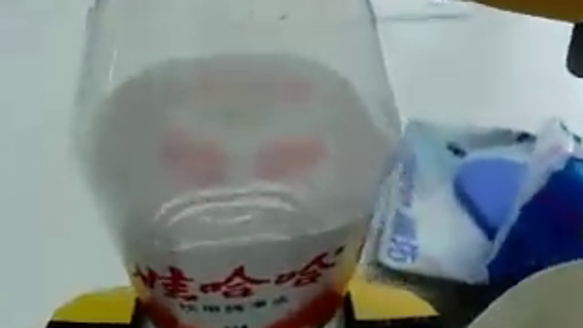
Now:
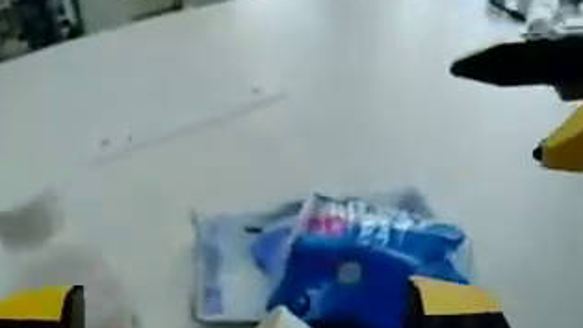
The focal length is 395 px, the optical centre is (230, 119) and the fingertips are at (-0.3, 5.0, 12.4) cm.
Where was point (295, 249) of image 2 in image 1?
[545, 187]
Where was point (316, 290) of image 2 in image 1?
[553, 246]
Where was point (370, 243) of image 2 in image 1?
out of view
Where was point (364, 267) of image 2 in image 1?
out of view
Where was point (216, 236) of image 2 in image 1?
[413, 147]
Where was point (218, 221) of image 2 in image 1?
[414, 129]
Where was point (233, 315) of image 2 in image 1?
[428, 266]
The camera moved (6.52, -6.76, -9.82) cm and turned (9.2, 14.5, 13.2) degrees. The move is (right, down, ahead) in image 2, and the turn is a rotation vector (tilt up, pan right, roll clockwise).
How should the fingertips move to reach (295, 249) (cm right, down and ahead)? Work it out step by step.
Match in image 1: (545, 187)
Lens distortion: too large to triangulate
Depth ≈ 25.5 cm
Right of the camera ≈ 4.4 cm
Down from the camera ≈ 8.8 cm
From the fingertips = (right, down, depth) - fingertips = (4.4, 8.8, 25.5) - (-0.3, 5.0, 12.4) = (4.7, 3.8, 13.1) cm
Between the fingers? no
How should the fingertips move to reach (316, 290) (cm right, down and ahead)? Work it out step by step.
Match in image 1: (553, 246)
Lens distortion: too large to triangulate
Depth ≈ 25.2 cm
Right of the camera ≈ 6.0 cm
Down from the camera ≈ 11.8 cm
From the fingertips = (right, down, depth) - fingertips = (6.0, 11.8, 25.2) - (-0.3, 5.0, 12.4) = (6.3, 6.8, 12.8) cm
Between the fingers? no
